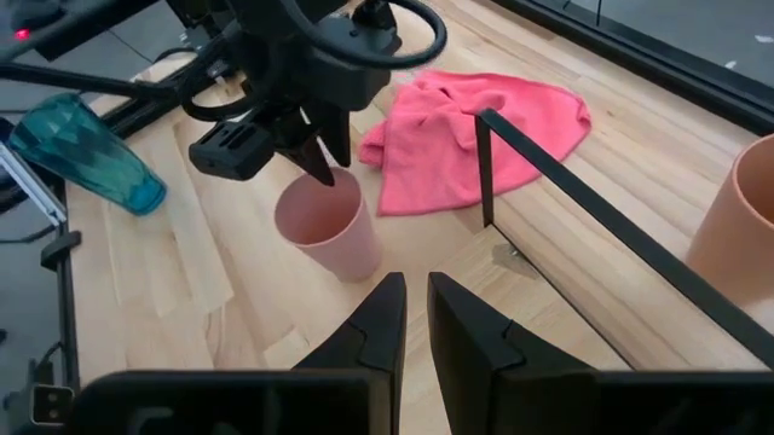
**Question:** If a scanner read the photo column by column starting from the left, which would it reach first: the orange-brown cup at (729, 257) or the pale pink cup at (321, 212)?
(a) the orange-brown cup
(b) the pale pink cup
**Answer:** b

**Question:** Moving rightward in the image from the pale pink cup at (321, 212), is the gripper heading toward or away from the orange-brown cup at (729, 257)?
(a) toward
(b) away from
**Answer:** a

